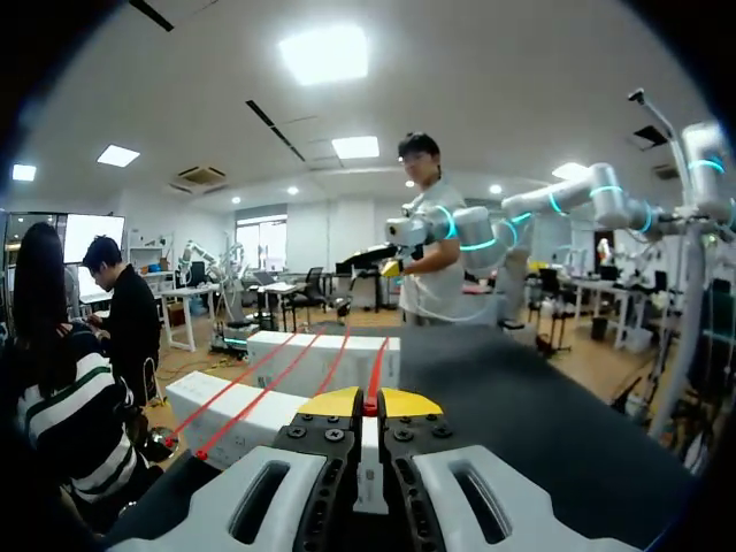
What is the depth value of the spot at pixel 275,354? I'd say 15.5 in.
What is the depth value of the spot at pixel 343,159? I'd say 136.2 in.
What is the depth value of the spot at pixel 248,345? I'd say 15.6 in.
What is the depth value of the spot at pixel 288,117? I'd say 82.7 in.
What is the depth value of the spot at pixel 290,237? I'd say 210.7 in.
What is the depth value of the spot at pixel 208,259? I'd say 90.8 in.
